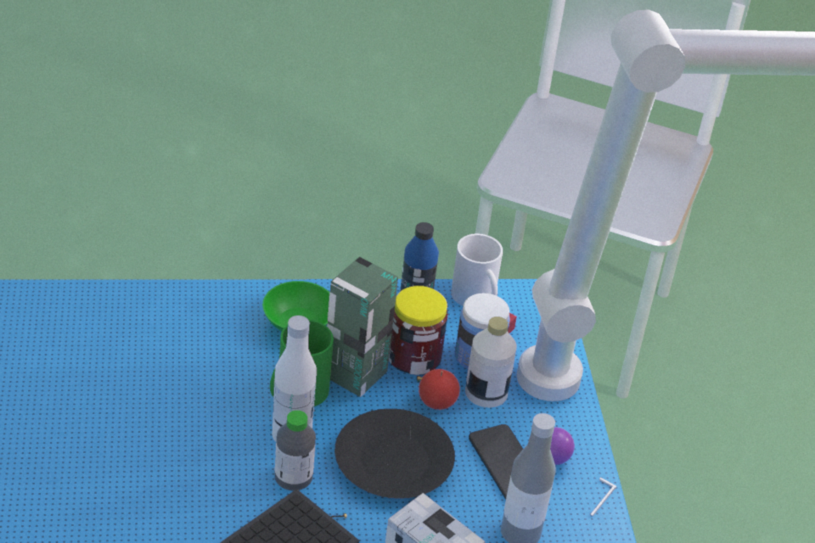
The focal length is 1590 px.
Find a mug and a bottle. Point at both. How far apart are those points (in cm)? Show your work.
Mug: pixel (476, 267), depth ~ 261.2 cm
Bottle: pixel (420, 259), depth ~ 257.5 cm
Offset in the image plane ~ 9.3 cm
Depth offset = 261.2 - 257.5 = 3.7 cm
Total distance = sqrt(offset in the image plane**2 + depth offset**2) = sqrt(9.3**2 + 3.7**2) = 10.0 cm
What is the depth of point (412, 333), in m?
2.48
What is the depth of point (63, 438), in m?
2.37
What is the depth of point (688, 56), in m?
2.15
